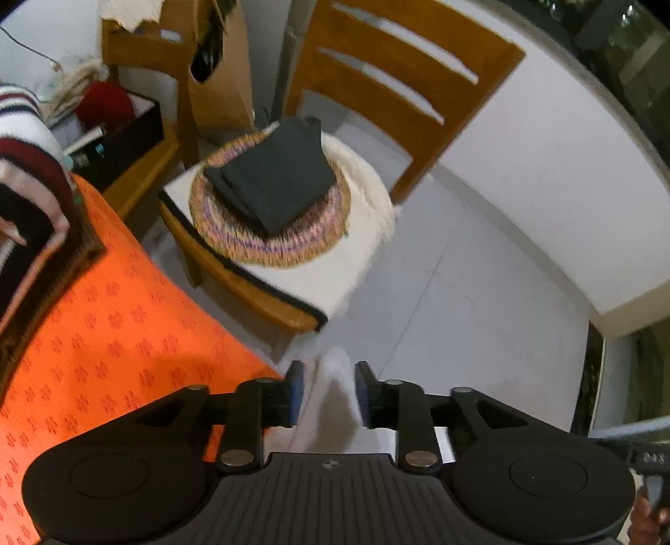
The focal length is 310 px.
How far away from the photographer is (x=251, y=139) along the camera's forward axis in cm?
66.3

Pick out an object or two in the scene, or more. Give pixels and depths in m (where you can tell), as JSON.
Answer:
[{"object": "woven round mat", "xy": [268, 247], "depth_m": 0.590}, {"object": "black box", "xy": [121, 134], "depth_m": 0.502}, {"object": "wooden chair", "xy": [403, 84]}, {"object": "striped folded garment", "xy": [29, 159]}, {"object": "folded dark garment", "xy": [271, 177], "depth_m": 0.575}, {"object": "white fluffy cover", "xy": [372, 198], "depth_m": 0.689}]

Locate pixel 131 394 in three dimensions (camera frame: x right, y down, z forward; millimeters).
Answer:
(-118, 59, 152)

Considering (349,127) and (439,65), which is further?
(349,127)

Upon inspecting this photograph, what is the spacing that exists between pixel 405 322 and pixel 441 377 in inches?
9.69

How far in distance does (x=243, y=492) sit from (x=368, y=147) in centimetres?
157.4

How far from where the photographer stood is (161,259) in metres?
0.973

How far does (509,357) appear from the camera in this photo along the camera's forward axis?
1.185 meters

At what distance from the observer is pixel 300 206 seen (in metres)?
0.595

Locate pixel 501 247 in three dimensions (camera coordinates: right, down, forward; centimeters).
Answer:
(86.4, -23.5, 142.2)

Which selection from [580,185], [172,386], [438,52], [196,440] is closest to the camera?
[196,440]

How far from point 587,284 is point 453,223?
933 mm

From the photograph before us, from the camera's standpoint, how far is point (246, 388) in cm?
9.5

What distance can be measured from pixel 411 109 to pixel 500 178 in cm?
102.7

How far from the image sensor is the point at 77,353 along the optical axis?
0.489 feet

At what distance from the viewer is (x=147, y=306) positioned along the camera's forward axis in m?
0.174

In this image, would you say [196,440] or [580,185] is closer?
[196,440]

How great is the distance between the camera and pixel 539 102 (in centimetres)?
88.6
